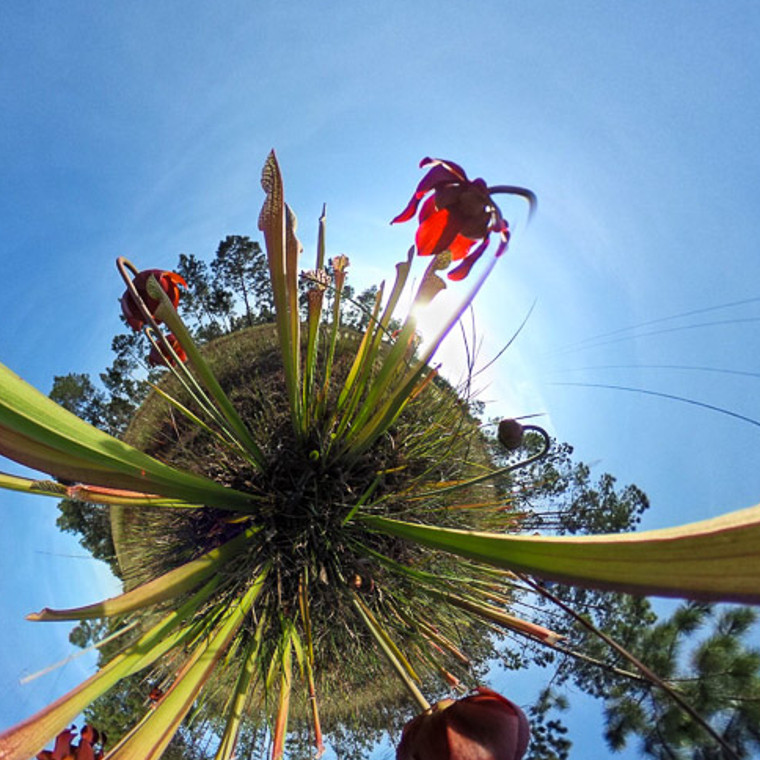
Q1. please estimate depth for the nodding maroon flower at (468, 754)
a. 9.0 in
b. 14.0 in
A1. b

